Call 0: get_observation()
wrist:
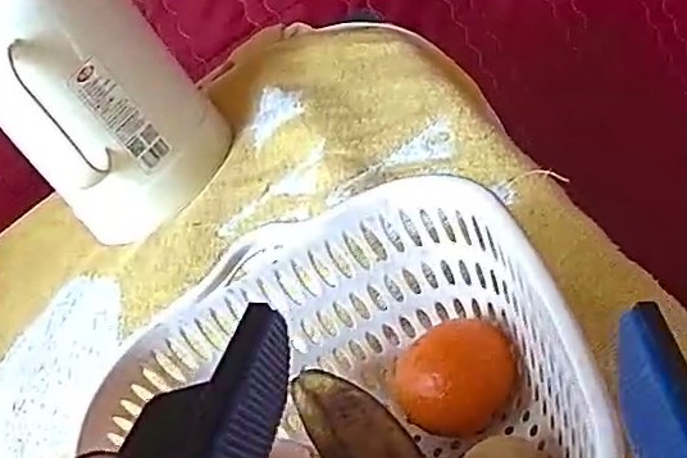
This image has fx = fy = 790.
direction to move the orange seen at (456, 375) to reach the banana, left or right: left
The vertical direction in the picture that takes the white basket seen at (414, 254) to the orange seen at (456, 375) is down.
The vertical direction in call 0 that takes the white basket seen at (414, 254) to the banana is down.
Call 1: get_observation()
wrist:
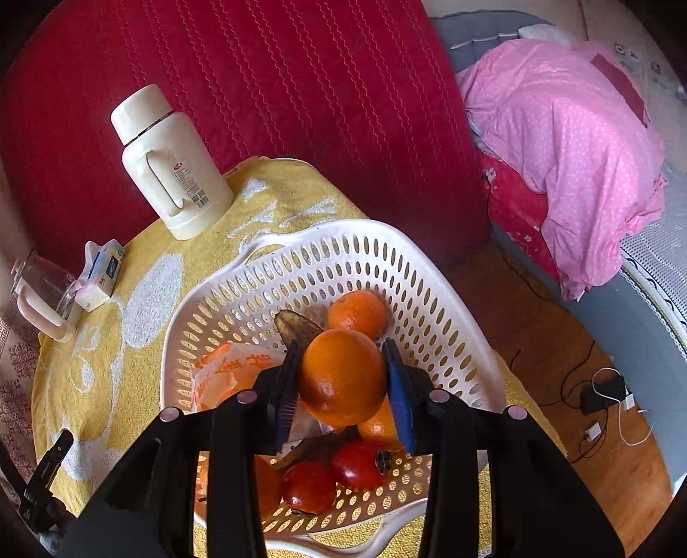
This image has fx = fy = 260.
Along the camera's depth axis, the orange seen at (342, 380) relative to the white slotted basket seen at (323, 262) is closer.
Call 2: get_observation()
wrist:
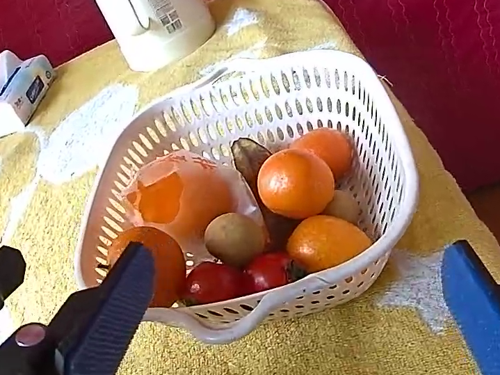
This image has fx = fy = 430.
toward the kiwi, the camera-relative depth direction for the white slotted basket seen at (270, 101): closer
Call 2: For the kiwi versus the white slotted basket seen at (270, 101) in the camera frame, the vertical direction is down.
